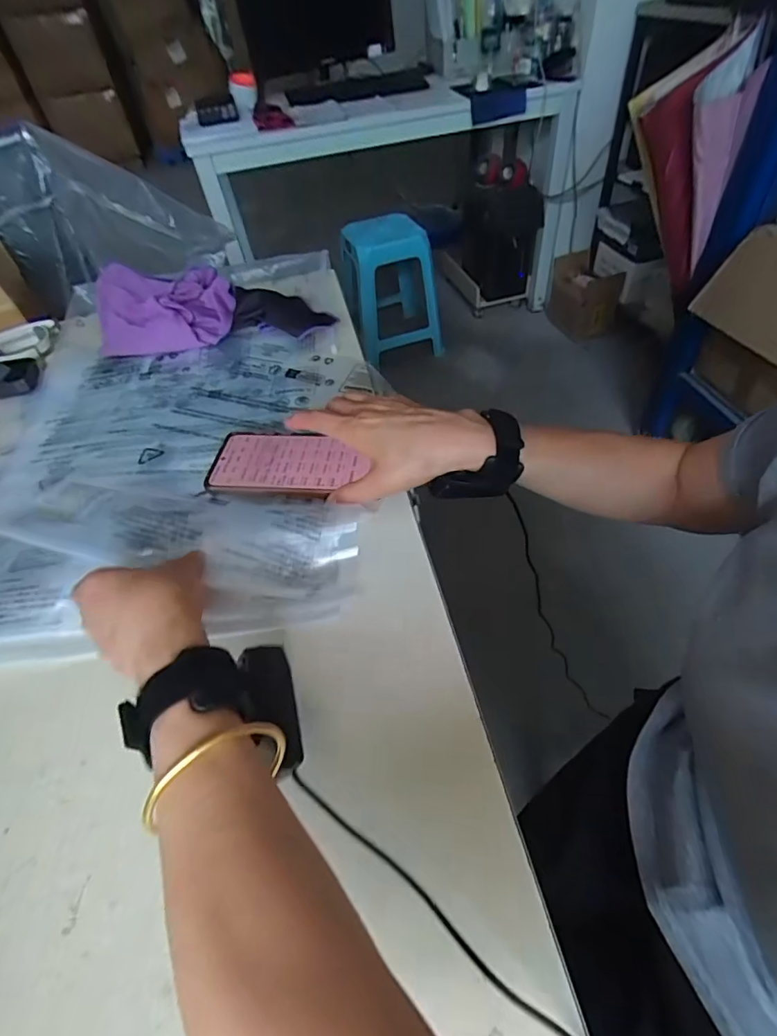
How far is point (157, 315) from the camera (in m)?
0.62
